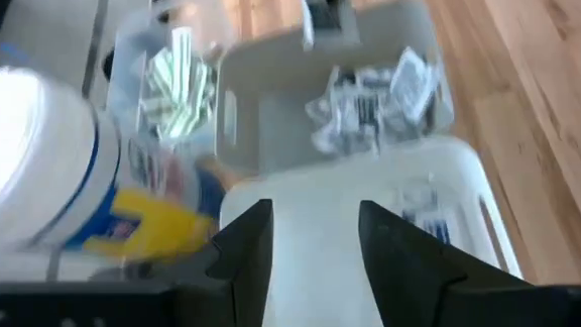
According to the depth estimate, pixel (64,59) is 2.12 m from the camera.
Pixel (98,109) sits 0.22 m from the camera.
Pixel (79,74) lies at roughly 2.01 m from the camera.
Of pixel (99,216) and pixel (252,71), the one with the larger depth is pixel (252,71).
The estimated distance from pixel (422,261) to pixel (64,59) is 2.64 m.
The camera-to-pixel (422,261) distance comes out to 0.07 m.
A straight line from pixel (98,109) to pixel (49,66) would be 2.50 m long.
